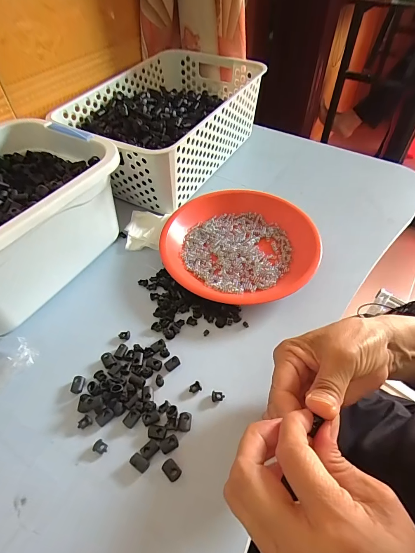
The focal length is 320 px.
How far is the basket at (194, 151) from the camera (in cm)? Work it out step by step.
Edge pixels: (114, 195), (265, 65)
True span ≈ 32.7 cm
Span in pixels = √((265 − 114)² + (195 − 65)²) = 199 px
Depth = focal length × true span ÷ span in pixels = 320 × 32.7 ÷ 199 = 52.6 cm
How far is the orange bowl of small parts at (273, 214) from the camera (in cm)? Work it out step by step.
Edge pixels: (158, 247), (321, 247)
True span ≈ 21.1 cm
Span in pixels = 321 − 158 = 163 px
Depth = focal length × true span ÷ span in pixels = 320 × 21.1 ÷ 163 = 41.4 cm
